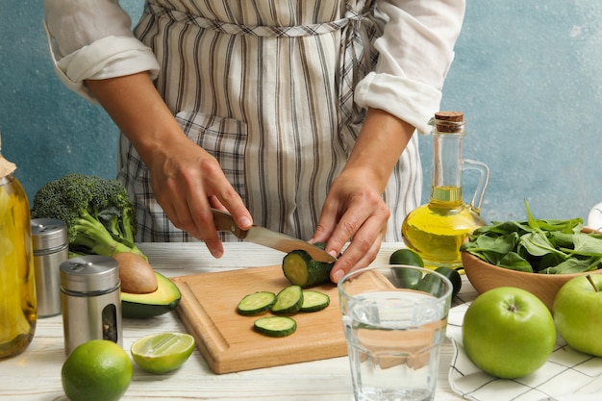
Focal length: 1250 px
1. Find the depth of the salt shaker at [90, 300]. Give it in feet. A rough figure will do. Digits only.
4
2. please estimate depth for the broccoli floret at [89, 213]
Give it in feet. A rough figure will do. Digits only.
4
3. Of the two, the surface at [86, 266] and the kitchen knife at [269, 238], which is closest to the camera?
surface at [86, 266]
4. Determine whether the bottle of oil at [445, 198] or the lime at [163, 351] is closer to the camera.
lime
5. Camera distance of the green apple at [508, 333], in feet? A rough figure will do. Digits only.
4
6. I'm trying to tell which is farther from the camera, the surface at [260, 273] or the surface at [201, 98].
surface at [201, 98]
7. is the camera less than 3 feet away from the surface at [87, 239]
Reply YES or NO.
NO.
